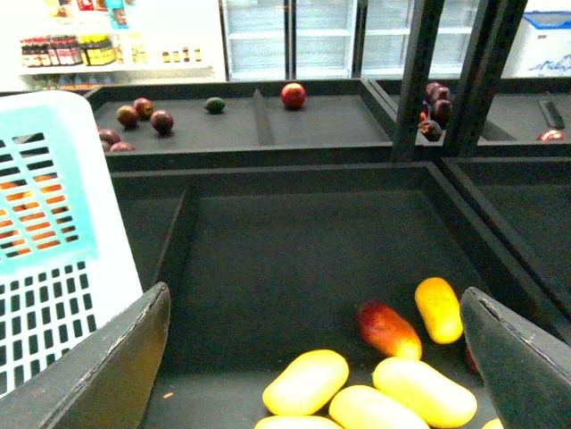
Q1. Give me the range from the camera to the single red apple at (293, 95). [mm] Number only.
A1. 1403

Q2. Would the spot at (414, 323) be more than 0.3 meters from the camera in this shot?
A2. Yes.

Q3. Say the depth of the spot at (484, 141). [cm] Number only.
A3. 92.7

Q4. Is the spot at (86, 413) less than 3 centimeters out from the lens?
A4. No.

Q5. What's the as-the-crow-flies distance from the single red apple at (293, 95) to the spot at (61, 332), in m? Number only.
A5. 1.238

